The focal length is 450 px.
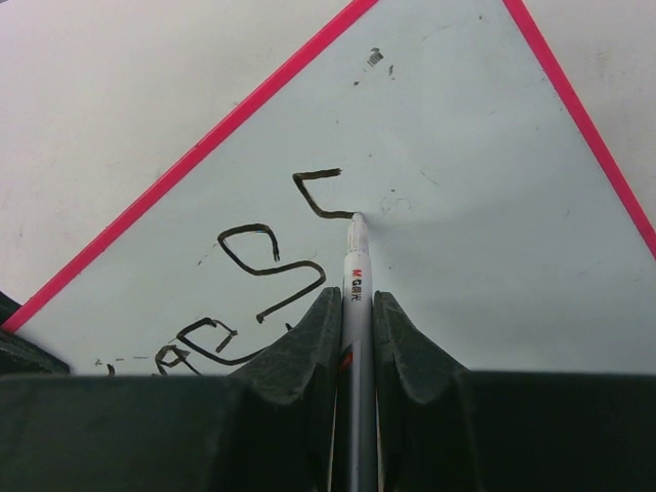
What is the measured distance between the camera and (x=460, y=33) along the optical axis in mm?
167

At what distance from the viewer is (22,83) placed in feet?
1.74

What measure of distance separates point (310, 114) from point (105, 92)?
1.264 ft

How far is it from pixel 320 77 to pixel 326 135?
0.02 metres

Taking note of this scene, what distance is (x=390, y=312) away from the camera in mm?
117

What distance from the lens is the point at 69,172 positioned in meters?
0.49

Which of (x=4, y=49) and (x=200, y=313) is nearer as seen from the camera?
(x=200, y=313)

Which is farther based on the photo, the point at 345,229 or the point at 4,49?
the point at 4,49

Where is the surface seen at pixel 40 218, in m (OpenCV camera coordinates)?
(-0.305, -0.029, 0.498)

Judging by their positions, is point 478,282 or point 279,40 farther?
point 279,40

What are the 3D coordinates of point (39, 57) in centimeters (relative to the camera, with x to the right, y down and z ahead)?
(-32.3, -21.2, 52.3)

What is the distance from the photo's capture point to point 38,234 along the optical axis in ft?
1.63

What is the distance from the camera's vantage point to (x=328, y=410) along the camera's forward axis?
84 millimetres

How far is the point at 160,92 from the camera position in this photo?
44.9cm

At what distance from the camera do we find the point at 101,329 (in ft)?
0.73

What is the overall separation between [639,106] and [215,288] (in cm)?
29.8

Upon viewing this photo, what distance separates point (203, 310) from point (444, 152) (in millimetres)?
133
